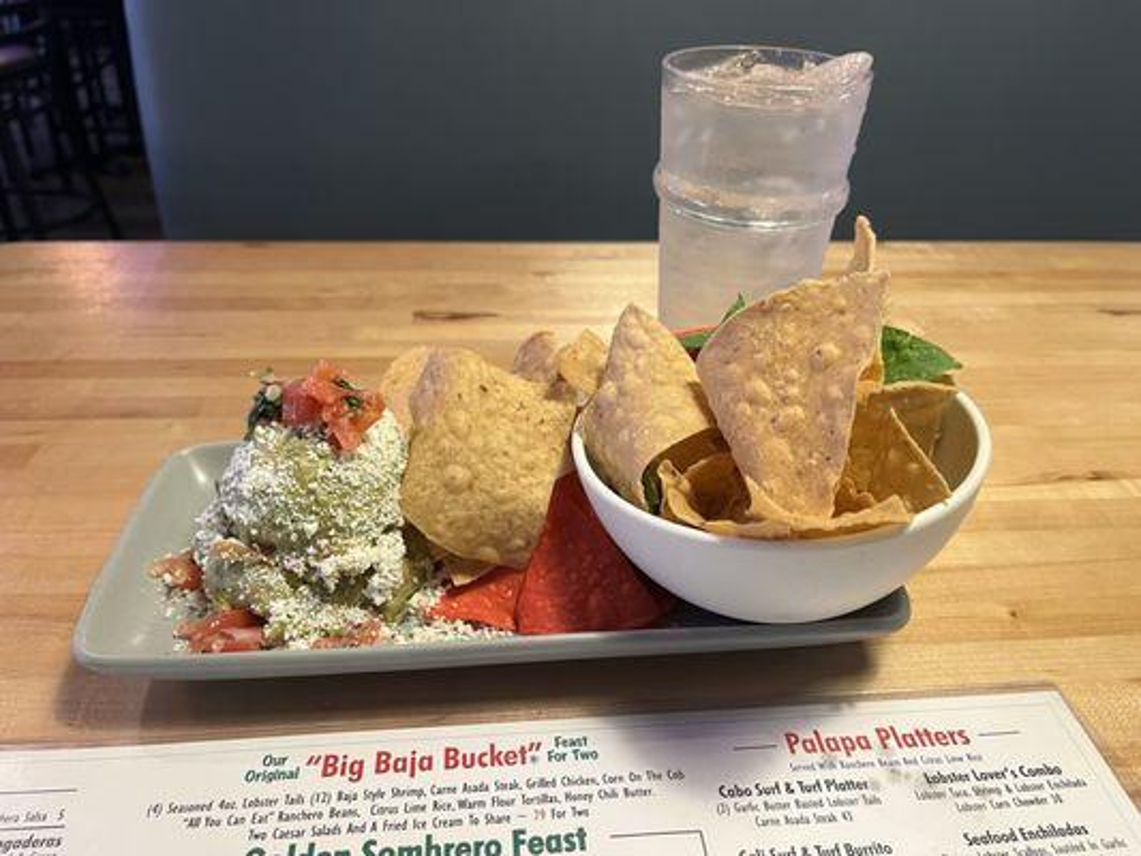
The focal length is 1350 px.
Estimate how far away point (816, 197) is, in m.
0.692
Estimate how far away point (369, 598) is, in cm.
52.3
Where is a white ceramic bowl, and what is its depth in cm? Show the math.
Pixel: (799, 563)
Edge pixels: (641, 568), (970, 508)
Size in pixels = √((970 − 641)² + (568 − 508)²) = 334 px
Actual size ≈ 11.7 cm
Distance = focal length × actual size ÷ size in pixels = 1350 × 11.7 ÷ 334 = 47.3 cm
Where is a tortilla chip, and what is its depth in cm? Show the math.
Pixel: (793, 388)
Edge pixels: (761, 518), (820, 281)
Size in pixels = √((820 − 761)² + (518 − 281)²) = 244 px
Actual size ≈ 8.8 cm
Distance = focal length × actual size ÷ size in pixels = 1350 × 8.8 ÷ 244 = 48.7 cm
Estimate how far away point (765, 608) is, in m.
0.482
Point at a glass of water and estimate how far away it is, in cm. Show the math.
Pixel: (750, 172)
Edge pixels: (692, 326), (797, 50)
Size in pixels = √((797 − 692)² + (326 − 50)²) = 295 px
Actual size ≈ 15.2 cm
Distance = focal length × actual size ÷ size in pixels = 1350 × 15.2 ÷ 295 = 69.6 cm
